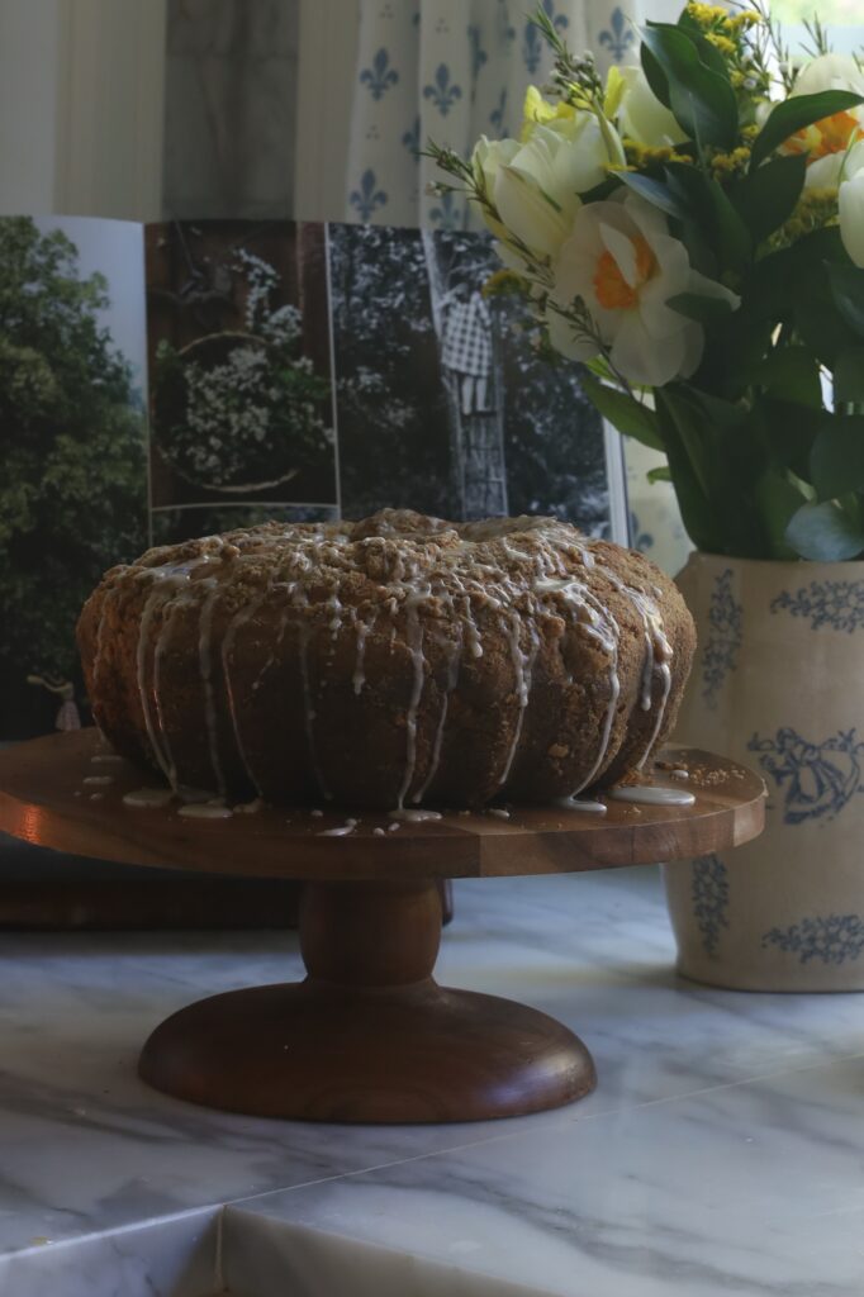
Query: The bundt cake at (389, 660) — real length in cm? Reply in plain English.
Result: 24.4 cm, roughly.
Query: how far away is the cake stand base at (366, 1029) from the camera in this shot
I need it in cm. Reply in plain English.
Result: 109.8 cm or so.
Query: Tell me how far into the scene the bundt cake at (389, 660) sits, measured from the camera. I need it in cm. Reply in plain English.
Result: It's 104.1 cm away.
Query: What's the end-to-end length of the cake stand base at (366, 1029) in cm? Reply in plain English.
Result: Roughly 17.7 cm at its longest.
